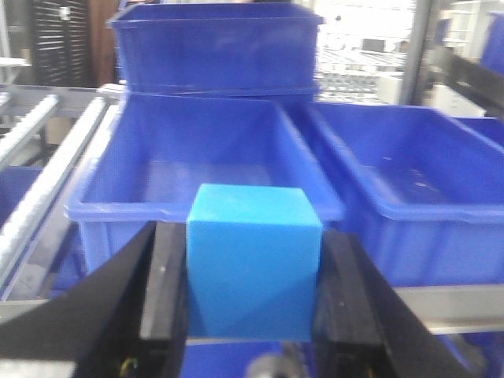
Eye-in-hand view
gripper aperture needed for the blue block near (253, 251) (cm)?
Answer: Maybe 3.5 centimeters.
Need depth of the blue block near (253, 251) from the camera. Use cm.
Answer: That's 10.1 centimeters.
